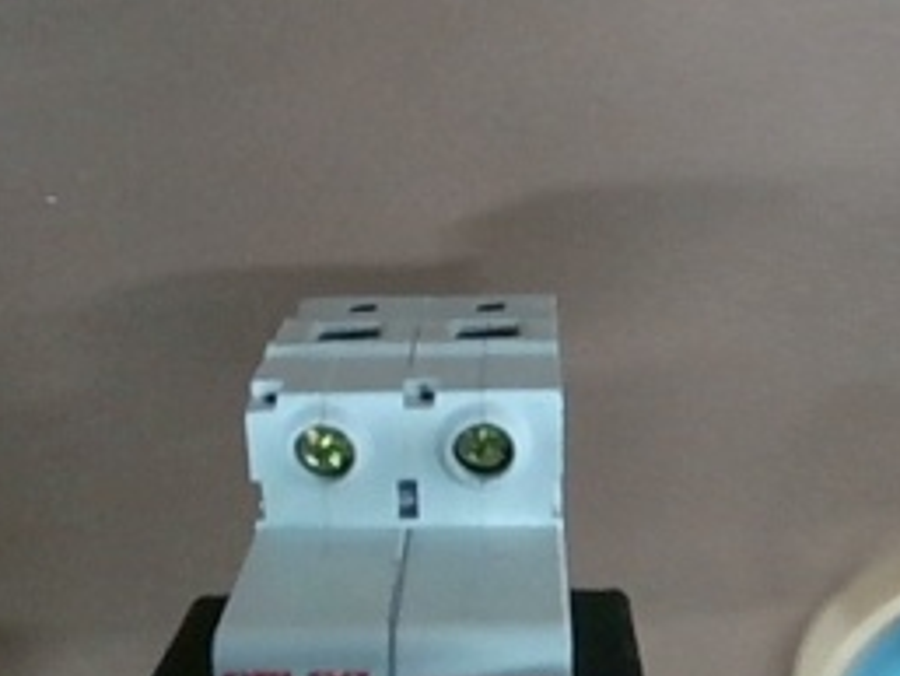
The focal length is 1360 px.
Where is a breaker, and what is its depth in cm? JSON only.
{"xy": [397, 621], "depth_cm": 13.8}
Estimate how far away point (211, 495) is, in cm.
23.8
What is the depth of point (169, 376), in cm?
23.1
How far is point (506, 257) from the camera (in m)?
0.225
